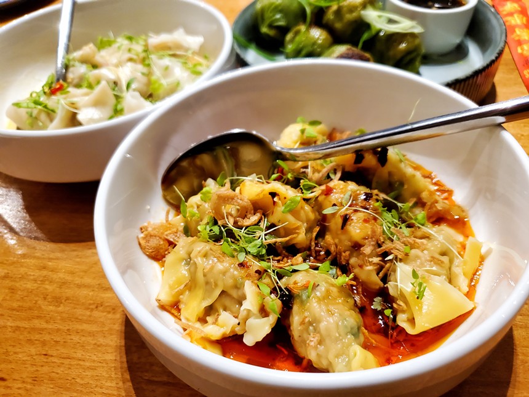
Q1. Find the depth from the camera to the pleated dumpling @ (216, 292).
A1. 0.245 m

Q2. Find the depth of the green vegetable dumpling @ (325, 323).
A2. 0.222 m

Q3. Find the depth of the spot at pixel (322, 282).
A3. 0.235 m

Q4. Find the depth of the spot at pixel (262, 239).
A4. 0.253 m

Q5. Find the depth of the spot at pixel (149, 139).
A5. 0.286 m

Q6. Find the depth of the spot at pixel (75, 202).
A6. 0.321 m

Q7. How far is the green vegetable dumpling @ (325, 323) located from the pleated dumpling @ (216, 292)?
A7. 0.048 m

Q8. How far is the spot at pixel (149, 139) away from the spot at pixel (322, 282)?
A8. 0.110 m

